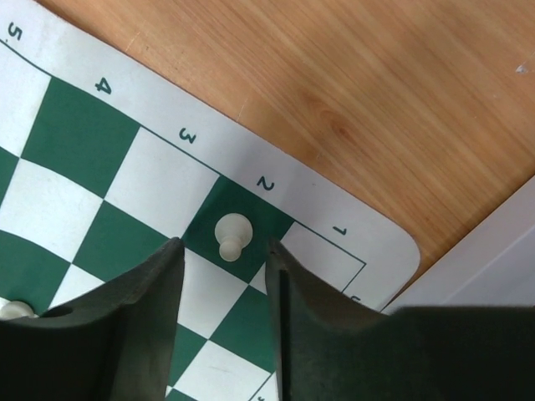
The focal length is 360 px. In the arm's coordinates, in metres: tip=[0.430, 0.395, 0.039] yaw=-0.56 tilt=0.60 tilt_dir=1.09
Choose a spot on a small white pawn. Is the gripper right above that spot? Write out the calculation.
Small white pawn: pixel (232, 229)
Spot straight below the gripper: (224, 244)
Gap right in the image ≈ 0.003 m
Gap up in the image ≈ 0.006 m
Image right, in the arm's axes = (cos(yaw), sin(yaw)) = (cos(-0.56), sin(-0.56)) = (0.847, -0.531)
Image up, in the arm's axes = (-sin(yaw), cos(yaw)) = (0.531, 0.847)
Move = gap right × image right + gap up × image up = 0.003 × (0.847, -0.531) + 0.006 × (0.531, 0.847) = (0.006, 0.003) m
Target = tip + move = (0.430, 0.395) + (0.006, 0.003) = (0.436, 0.398) m
Length of the move = √(0.006² + 0.003²) = 0.007 m
Lined up (within 0.02 m)? 0.007 < 0.02, so yes
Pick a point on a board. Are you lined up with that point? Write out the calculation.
Board: pixel (63, 163)
Spot straight below the gripper: (224, 244)
Gap right in the image ≈ -0.068 m
Gap up in the image ≈ 0.033 m
Image right, in the arm's axes = (cos(yaw), sin(yaw)) = (cos(-0.56), sin(-0.56)) = (0.847, -0.531)
Image up, in the arm's axes = (-sin(yaw), cos(yaw)) = (0.531, 0.847)
Move = gap right × image right + gap up × image up = -0.068 × (0.847, -0.531) + 0.033 × (0.531, 0.847) = (-0.040, 0.064) m
Target = tip + move = (0.430, 0.395) + (-0.040, 0.064) = (0.390, 0.459) m
Length of the move = √((-0.040)² + 0.064²) = 0.075 m
Lined up (within 0.02 m)? 0.075 ≥ 0.02, so no
